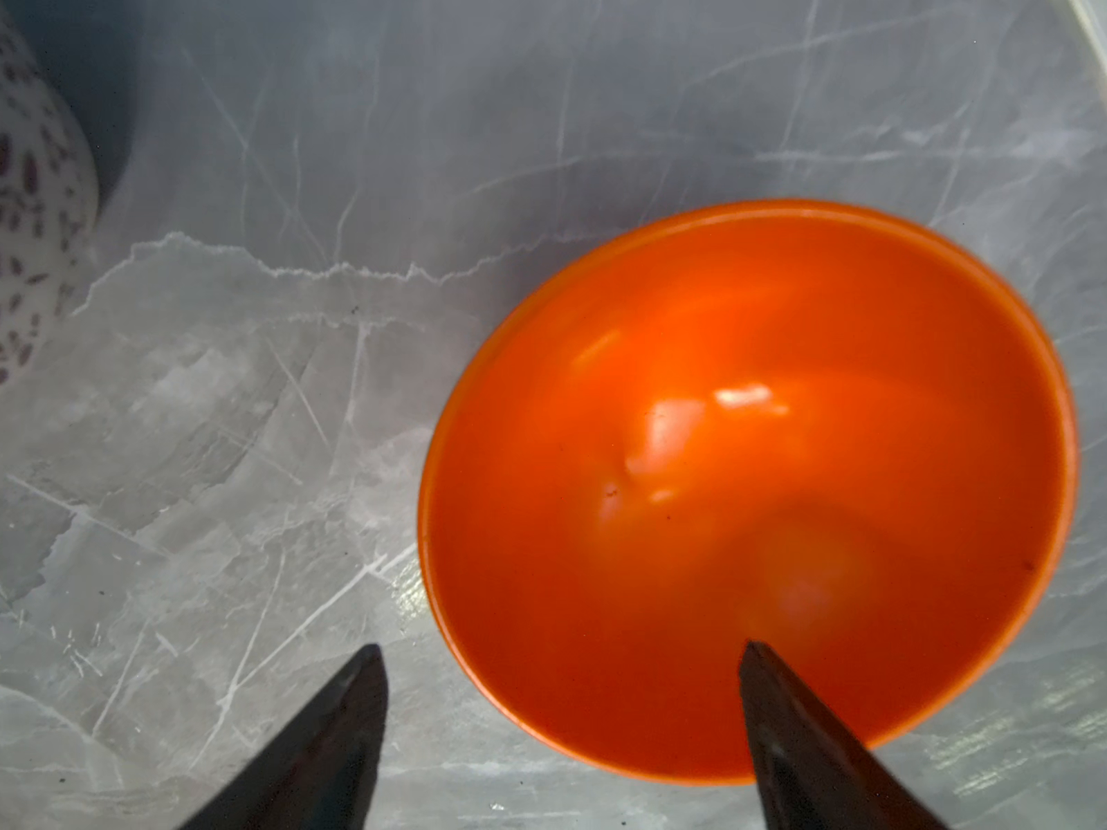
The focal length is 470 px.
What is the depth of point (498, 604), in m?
0.099
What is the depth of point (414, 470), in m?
0.143
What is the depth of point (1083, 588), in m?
0.152
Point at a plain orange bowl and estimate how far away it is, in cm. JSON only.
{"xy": [748, 488], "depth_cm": 12.3}
